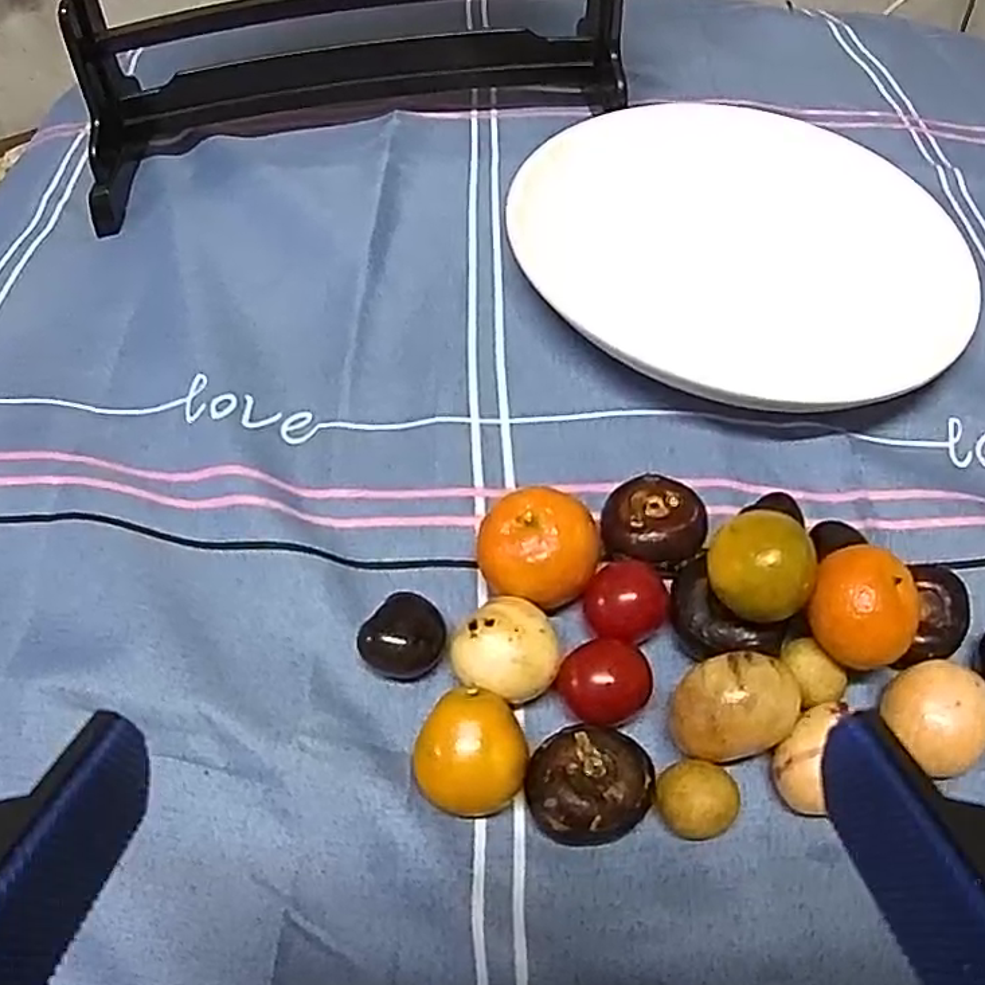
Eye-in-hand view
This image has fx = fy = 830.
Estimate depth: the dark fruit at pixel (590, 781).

25.6 cm.

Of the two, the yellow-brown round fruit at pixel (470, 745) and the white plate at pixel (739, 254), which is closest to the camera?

The yellow-brown round fruit.

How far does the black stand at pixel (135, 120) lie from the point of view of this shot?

50.0 cm.

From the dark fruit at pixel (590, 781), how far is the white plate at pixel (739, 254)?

30.0 cm.

